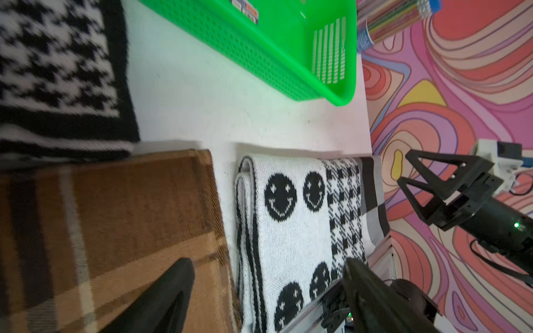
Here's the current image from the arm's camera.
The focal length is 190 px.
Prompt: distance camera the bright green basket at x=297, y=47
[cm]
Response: 38.8

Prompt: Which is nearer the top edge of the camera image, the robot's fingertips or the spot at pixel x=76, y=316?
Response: the robot's fingertips

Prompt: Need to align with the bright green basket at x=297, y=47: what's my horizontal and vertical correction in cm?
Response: right by 6.4 and up by 11.5

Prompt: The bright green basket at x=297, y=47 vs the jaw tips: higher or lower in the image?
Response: higher

